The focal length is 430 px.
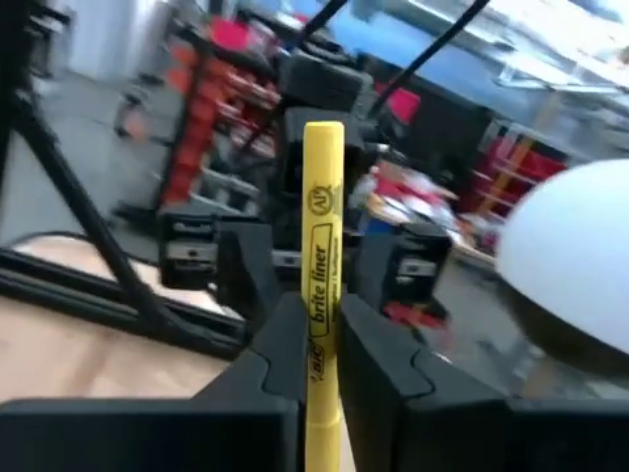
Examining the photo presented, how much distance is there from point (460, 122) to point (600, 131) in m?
1.531

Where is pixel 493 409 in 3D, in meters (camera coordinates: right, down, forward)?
(0.016, 0.016, 0.039)

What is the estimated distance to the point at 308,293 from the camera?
0.336 ft

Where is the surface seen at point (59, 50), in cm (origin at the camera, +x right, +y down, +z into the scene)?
(-282.5, -205.7, 440.8)

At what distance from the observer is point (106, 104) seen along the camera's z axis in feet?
16.430

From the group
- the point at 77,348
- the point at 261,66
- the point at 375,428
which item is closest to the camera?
the point at 375,428

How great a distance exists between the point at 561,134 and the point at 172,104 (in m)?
4.267

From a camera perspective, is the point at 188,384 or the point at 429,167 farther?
the point at 429,167

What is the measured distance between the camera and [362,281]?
0.784 feet

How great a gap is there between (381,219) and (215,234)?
6.753ft

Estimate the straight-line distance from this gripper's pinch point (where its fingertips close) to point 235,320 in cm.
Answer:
49.8

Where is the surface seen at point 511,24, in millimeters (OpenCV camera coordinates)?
(1954, -2114, 4394)

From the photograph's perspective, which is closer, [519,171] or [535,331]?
[535,331]

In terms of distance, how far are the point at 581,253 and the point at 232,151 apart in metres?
1.938

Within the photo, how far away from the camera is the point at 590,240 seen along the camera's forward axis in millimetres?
369

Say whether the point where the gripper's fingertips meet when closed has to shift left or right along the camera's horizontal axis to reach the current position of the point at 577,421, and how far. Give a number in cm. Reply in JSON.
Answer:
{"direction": "right", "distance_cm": 2.1}

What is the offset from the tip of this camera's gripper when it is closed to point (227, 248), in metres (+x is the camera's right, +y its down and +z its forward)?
(-0.051, -0.012, 0.132)

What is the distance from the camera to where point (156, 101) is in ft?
8.206

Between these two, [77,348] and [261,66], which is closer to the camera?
[77,348]

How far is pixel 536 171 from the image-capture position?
4828mm

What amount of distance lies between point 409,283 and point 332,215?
0.199 metres

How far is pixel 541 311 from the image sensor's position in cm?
38.4

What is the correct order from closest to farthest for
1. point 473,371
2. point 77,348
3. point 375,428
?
point 375,428 → point 77,348 → point 473,371

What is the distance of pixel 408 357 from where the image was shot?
7.1cm

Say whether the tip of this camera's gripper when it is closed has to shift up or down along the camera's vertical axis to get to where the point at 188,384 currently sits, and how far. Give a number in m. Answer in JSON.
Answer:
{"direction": "down", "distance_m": 0.152}

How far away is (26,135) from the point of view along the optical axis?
1.322 ft

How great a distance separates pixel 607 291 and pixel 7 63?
0.563m
